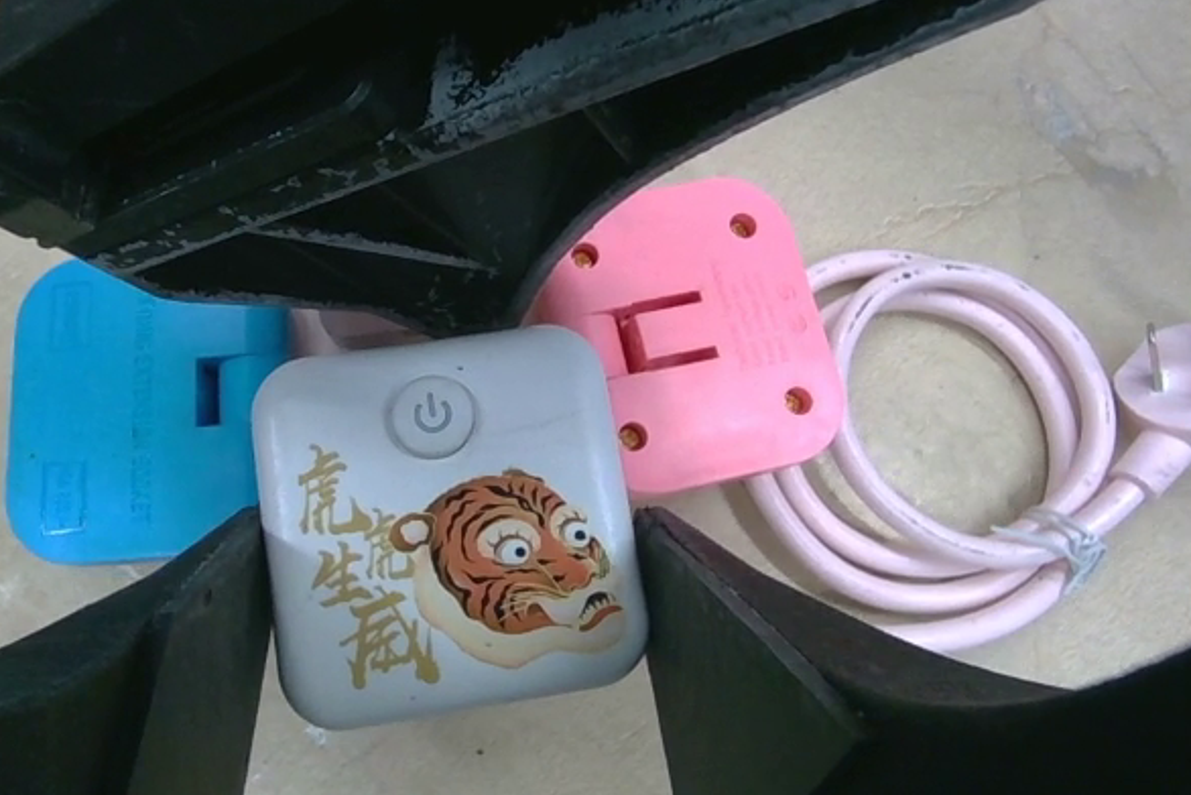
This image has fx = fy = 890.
Is the blue block @ 139,371 found to the left or right of the glossy tiger-printed white charger cube @ 437,456 in this wrist-cam image?
Left.

Is the glossy tiger-printed white charger cube @ 437,456 too wide to grasp if the fingers open to 100mm? Write 1 for yes and 0 for no.
0

